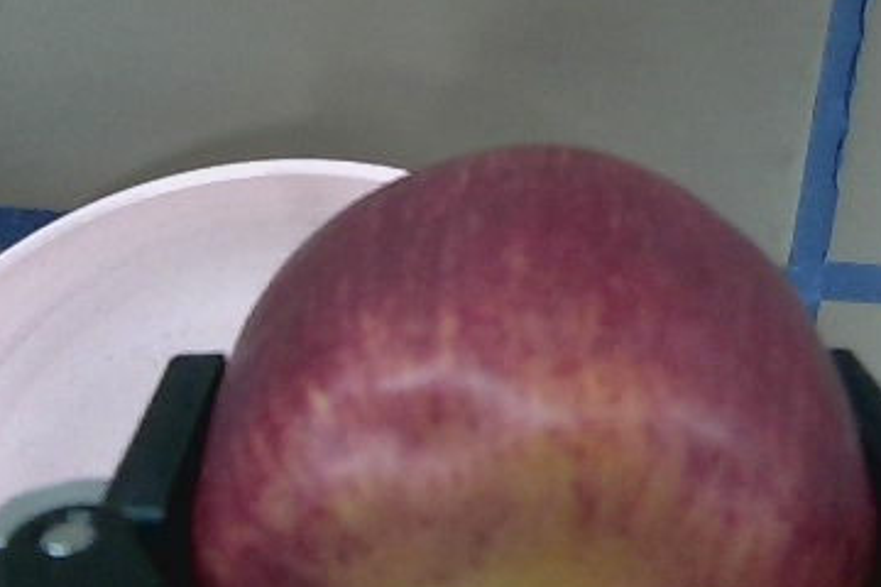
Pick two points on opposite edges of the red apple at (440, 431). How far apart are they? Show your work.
Actual span ~ 6.6 cm
Edge pixels: (211, 431), (855, 431)
Span in the image = 855 - 211 = 644 px
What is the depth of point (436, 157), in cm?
26.3
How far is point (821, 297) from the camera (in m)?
0.283
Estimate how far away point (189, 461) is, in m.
0.125
